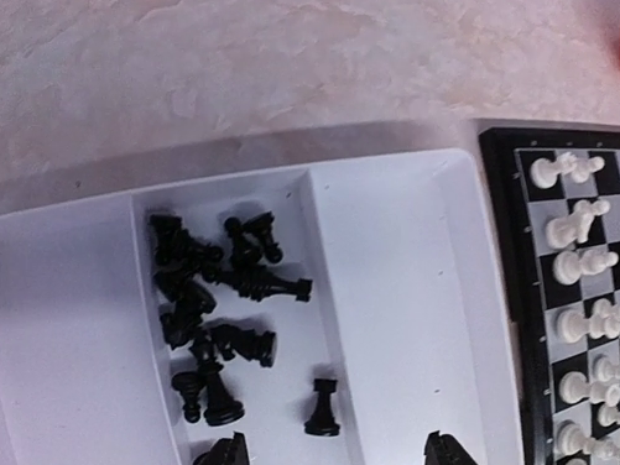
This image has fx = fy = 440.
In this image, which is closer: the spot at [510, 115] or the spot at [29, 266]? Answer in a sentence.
Pretty sure it's the spot at [29, 266].
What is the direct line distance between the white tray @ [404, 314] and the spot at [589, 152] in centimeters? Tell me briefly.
About 16.9 cm apart.
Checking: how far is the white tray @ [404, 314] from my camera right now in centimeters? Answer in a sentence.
It's roughly 22.1 cm from the lens.
